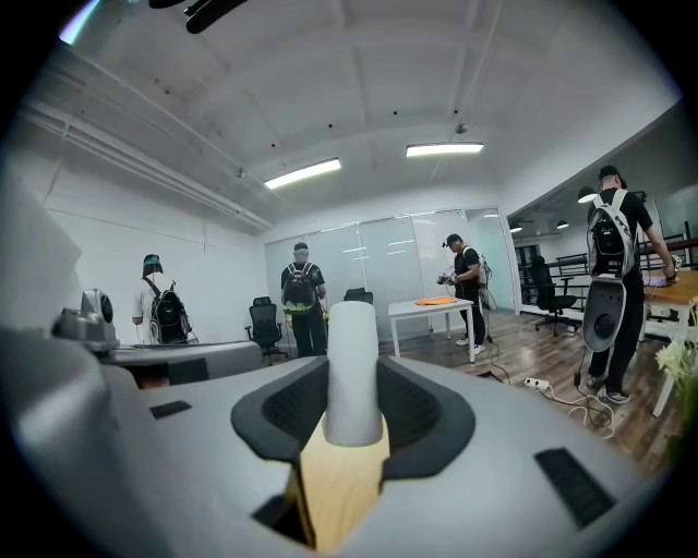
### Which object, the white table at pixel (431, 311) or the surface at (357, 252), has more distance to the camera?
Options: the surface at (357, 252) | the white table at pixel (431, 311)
the surface at (357, 252)

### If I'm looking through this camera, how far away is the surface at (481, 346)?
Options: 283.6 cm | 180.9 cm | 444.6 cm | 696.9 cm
180.9 cm

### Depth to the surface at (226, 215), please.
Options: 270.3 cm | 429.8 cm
270.3 cm

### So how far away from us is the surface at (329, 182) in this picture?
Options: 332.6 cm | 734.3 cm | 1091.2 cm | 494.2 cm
332.6 cm

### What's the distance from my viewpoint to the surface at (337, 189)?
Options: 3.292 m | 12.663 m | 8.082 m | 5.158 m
3.292 m

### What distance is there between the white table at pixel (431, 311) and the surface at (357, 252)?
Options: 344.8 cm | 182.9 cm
182.9 cm

